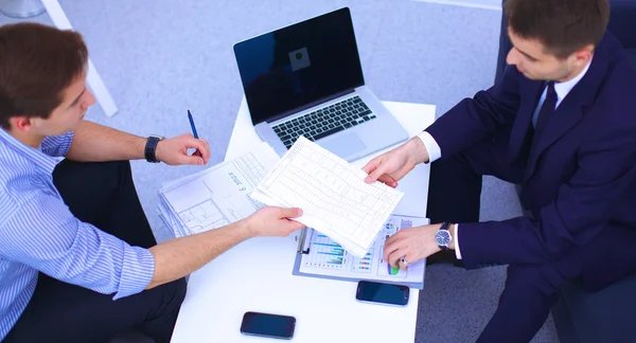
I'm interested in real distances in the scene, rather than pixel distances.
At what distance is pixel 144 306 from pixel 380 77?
166cm

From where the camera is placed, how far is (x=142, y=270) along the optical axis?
140 cm

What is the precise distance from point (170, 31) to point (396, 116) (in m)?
1.67

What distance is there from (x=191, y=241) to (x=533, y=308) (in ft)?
2.94

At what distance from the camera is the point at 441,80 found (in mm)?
2793

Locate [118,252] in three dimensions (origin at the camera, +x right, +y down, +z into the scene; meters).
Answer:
(-0.44, 0.18, 1.38)

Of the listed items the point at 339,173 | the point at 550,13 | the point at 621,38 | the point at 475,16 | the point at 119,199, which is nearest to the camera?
the point at 550,13

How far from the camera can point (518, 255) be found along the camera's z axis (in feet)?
4.99

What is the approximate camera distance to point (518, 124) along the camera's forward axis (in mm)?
1644

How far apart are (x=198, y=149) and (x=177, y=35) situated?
59.5 inches

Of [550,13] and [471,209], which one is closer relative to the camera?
[550,13]

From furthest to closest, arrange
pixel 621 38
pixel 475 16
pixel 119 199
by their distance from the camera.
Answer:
pixel 475 16, pixel 621 38, pixel 119 199

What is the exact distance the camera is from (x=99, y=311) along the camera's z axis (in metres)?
1.50

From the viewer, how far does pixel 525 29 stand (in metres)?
1.35

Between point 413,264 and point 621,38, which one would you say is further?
point 621,38

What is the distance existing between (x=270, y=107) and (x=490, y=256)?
0.74m

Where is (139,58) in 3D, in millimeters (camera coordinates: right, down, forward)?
(-855, -540, 2975)

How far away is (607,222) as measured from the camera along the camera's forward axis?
65.6 inches

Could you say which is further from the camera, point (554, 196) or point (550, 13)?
point (554, 196)

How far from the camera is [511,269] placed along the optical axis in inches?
66.0

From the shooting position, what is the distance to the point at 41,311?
151 cm

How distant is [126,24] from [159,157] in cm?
161

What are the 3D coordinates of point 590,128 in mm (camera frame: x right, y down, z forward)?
(621, -98, 1414)
